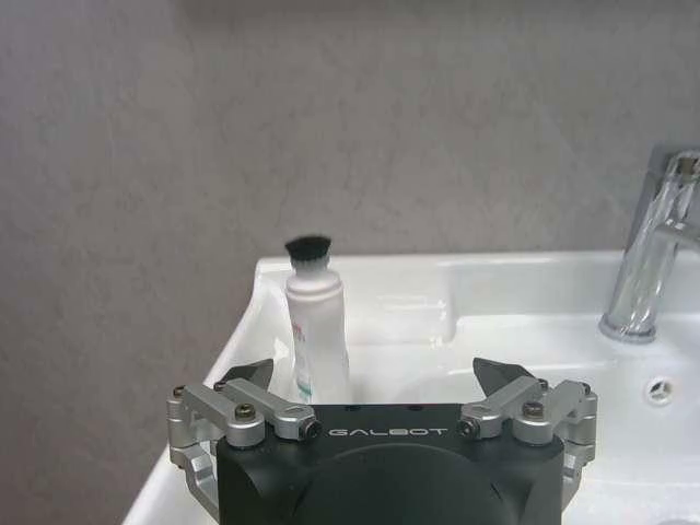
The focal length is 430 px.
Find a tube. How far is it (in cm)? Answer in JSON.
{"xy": [316, 327], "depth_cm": 28.3}
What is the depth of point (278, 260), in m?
0.48
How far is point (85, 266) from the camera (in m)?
0.50
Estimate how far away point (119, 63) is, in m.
0.42
